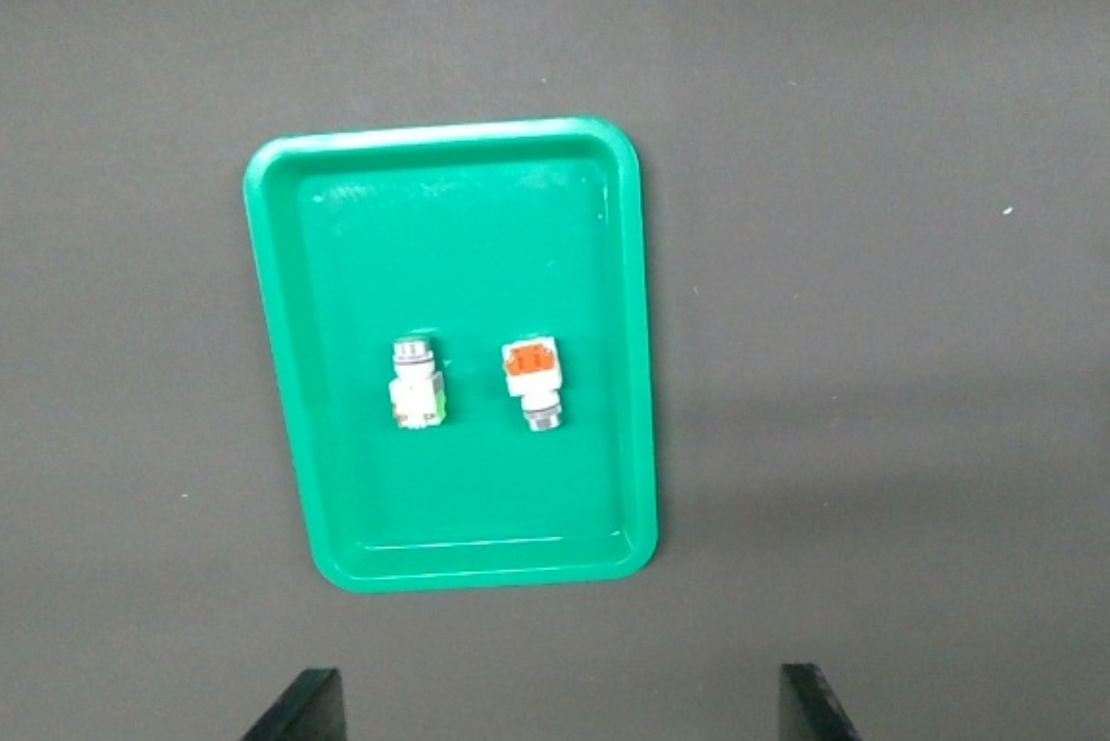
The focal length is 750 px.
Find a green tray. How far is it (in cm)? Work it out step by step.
Position in the image: (476, 237)
Opposite edges: (438, 127), (467, 585)
Size in pixels = √((467 − 438)² + (585 − 127)²) = 459 px
Real size ≈ 32.9 cm
Distance from the camera = focal length × real size ÷ size in pixels = 750 × 32.9 ÷ 459 = 53.8 cm
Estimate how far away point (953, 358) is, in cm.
55.4
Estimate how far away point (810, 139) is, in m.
0.510
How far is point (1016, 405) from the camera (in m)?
0.564
